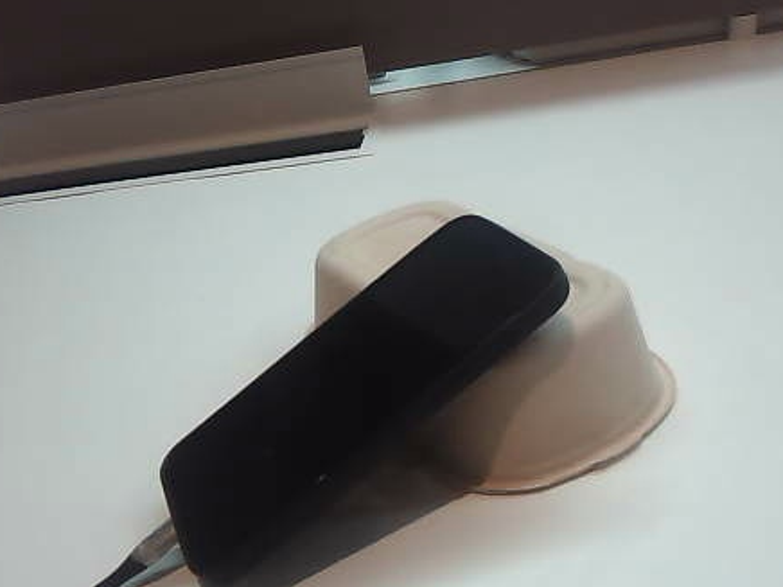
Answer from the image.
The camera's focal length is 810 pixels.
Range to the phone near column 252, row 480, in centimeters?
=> approx. 28.6 cm
